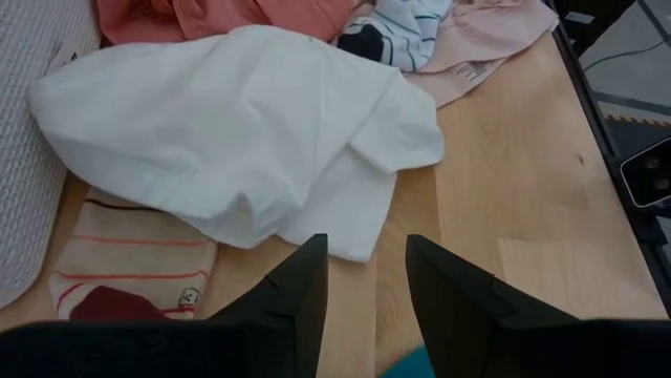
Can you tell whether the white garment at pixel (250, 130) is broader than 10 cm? yes
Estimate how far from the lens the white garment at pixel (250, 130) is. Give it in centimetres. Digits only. 18.2
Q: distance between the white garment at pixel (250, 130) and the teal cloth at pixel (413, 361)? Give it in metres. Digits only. 0.150
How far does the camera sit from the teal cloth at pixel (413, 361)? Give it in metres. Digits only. 0.178
